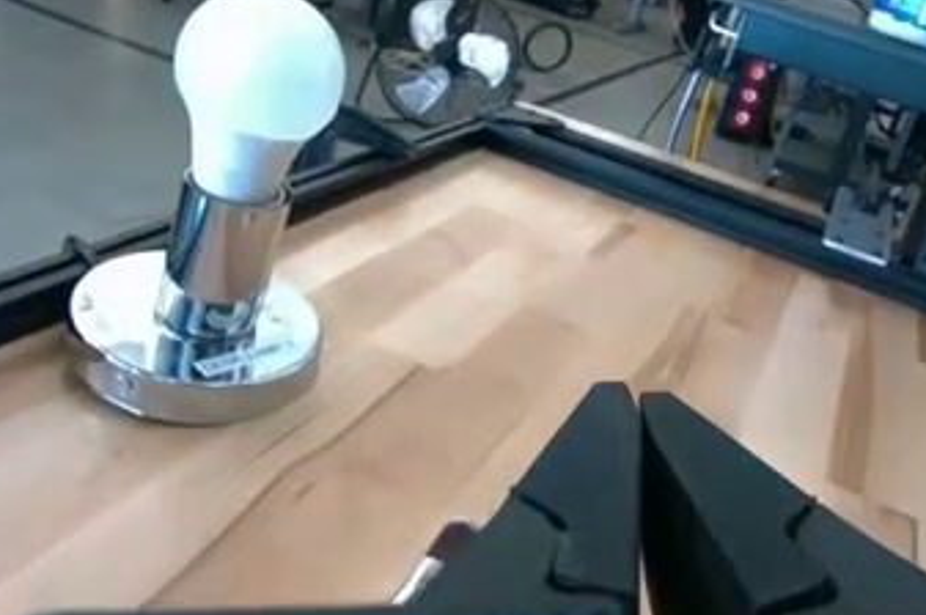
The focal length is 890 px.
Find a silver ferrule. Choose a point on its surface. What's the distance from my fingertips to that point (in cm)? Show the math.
Where the fingertips would meet: at (648, 427), depth ≈ 11.0 cm
Silver ferrule: at (223, 237), depth ≈ 33.0 cm
Ahead = object depth - fingertip depth = 33.0 - 11.0 = 22.0 cm
Right of the fingertips ≈ -13.7 cm
Down from the fingertips ≈ -3.2 cm
Total distance = √(ahead² + right² + down²) = √(22.0² + (-13.7)² + (-3.2)²) = 26.1 cm
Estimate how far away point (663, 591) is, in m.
0.09
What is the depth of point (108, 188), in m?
2.29
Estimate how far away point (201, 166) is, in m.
0.32
